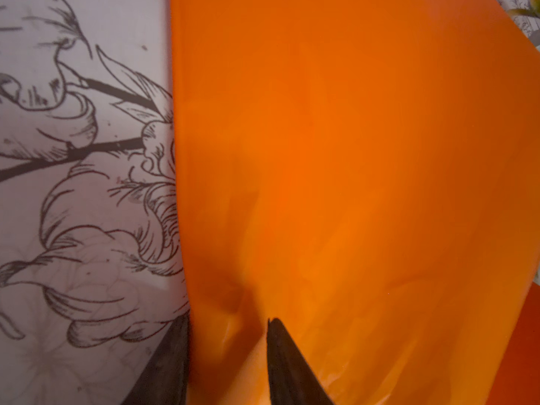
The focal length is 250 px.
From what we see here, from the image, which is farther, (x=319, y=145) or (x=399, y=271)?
(x=399, y=271)

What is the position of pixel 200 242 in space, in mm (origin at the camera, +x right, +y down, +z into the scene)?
(-28, 15, 96)

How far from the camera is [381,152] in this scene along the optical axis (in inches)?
5.73

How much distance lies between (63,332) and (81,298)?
0.011 metres

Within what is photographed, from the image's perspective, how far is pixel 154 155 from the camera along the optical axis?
0.089 meters

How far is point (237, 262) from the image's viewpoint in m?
0.102

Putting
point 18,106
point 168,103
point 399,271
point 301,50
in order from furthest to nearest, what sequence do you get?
point 399,271, point 301,50, point 168,103, point 18,106

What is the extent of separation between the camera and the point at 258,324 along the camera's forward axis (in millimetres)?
108

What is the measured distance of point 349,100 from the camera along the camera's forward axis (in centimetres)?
13.3

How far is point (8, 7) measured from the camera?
0.206 feet

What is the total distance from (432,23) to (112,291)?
9.44 inches

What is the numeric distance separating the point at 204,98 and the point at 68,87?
0.048 metres

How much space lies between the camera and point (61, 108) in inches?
2.81

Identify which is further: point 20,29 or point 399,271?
point 399,271

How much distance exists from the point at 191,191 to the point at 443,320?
0.168 meters

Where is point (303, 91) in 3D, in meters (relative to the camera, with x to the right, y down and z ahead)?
(0.014, -0.047, 0.116)

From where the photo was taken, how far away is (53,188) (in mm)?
70

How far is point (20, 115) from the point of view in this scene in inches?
2.56

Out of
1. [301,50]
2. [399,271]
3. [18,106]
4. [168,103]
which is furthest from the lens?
[399,271]

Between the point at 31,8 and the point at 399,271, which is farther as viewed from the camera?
the point at 399,271

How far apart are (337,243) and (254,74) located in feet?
0.265

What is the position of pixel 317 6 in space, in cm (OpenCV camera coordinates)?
(2.2, -8.9, 12.2)

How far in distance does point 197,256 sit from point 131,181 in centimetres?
3.6
